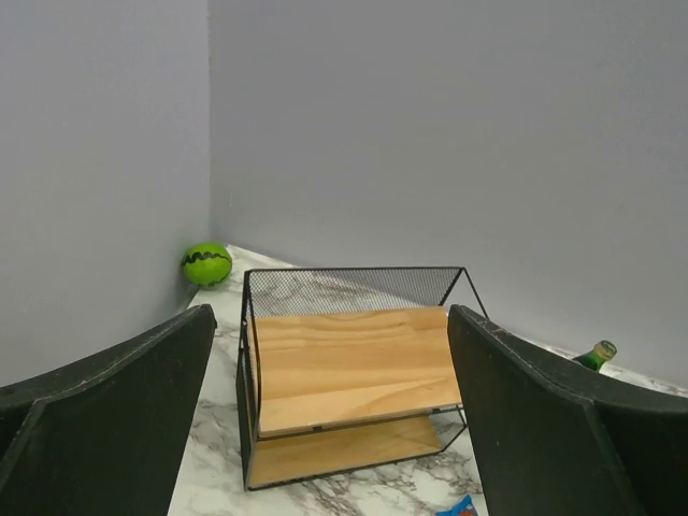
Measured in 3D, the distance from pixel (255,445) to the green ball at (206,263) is 35 cm.
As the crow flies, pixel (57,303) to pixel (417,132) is 51 cm.
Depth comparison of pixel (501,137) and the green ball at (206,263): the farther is the green ball at (206,263).
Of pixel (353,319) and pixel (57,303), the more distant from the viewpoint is pixel (353,319).
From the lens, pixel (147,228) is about 58 cm away.
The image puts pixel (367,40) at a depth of 56 cm.
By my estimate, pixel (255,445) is 47 cm from the camera.
